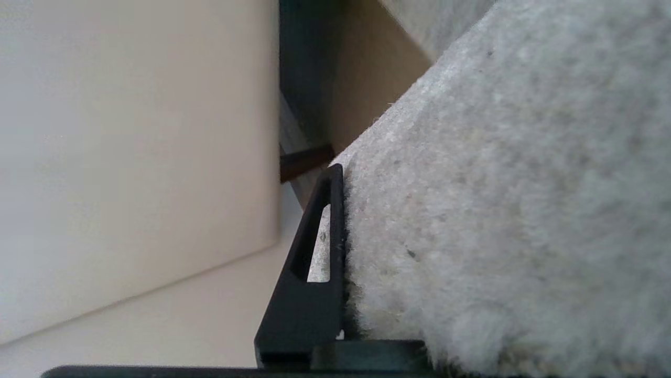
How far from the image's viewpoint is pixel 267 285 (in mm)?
631

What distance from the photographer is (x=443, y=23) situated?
13.08 inches

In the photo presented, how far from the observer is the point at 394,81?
0.459 m
